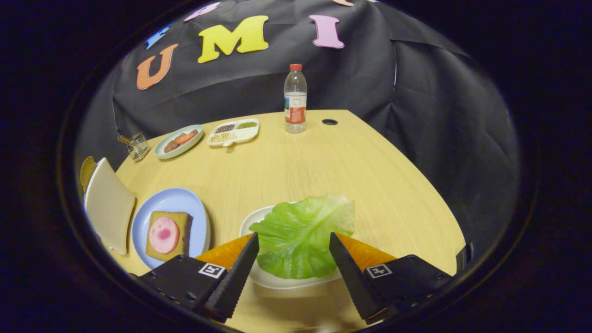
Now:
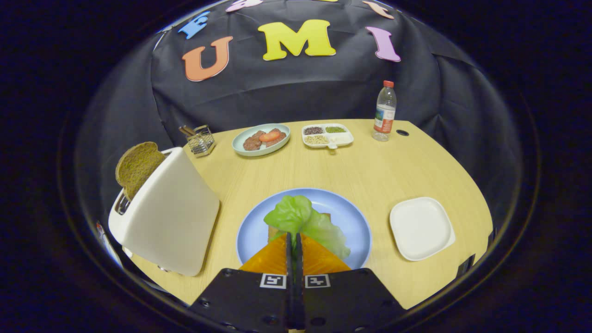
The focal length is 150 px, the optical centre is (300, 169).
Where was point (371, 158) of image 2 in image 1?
[267, 153]
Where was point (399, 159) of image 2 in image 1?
[305, 152]
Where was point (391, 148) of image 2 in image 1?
[303, 139]
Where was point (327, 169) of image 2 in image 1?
[214, 168]
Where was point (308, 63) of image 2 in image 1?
[239, 60]
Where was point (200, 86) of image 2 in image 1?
[146, 94]
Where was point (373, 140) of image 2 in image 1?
[284, 133]
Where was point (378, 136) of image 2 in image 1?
[291, 128]
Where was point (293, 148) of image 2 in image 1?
[200, 148]
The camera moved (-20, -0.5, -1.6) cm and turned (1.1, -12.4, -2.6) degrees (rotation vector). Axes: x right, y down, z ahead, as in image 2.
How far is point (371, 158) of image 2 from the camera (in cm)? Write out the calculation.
Same point in image 1: (267, 153)
Lens distortion: too large to triangulate
Depth ≈ 38.5 cm
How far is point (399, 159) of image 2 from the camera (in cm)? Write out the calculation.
Same point in image 1: (305, 152)
Lens distortion: too large to triangulate
Depth ≈ 36.6 cm
